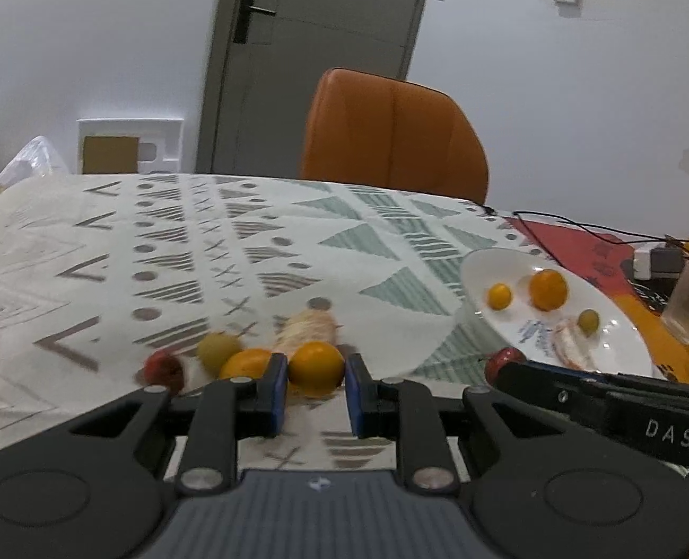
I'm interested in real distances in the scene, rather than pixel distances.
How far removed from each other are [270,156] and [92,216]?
1424 mm

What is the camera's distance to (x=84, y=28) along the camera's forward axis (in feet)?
3.431

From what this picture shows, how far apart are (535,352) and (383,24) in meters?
1.672

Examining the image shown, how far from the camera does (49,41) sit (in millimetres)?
1003

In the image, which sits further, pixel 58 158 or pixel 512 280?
pixel 58 158

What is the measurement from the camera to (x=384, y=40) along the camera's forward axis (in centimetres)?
152.2

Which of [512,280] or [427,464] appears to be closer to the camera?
[427,464]

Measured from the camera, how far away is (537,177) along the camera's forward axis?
3.488ft

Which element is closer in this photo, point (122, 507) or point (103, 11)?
point (122, 507)

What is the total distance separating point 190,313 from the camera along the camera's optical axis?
0.793 feet

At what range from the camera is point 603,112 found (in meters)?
0.810

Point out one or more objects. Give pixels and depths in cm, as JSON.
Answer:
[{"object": "patterned tablecloth", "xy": [56, 260], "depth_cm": 25.4}, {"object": "red mat", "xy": [572, 239], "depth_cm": 63.9}, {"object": "orange fruit", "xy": [316, 366], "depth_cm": 13.6}, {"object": "pomelo segment", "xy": [308, 326], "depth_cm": 25.0}, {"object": "red fruit", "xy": [162, 368], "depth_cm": 18.6}, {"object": "orange chair", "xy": [396, 133], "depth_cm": 81.8}]

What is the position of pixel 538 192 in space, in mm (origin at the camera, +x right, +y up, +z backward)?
(587, 258, -1065)

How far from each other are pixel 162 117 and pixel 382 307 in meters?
1.492

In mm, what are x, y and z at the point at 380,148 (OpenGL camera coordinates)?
(78, 276, -801)

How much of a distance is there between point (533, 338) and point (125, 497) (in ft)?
1.102

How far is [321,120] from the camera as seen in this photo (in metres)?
0.666

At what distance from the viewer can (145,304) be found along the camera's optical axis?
238mm
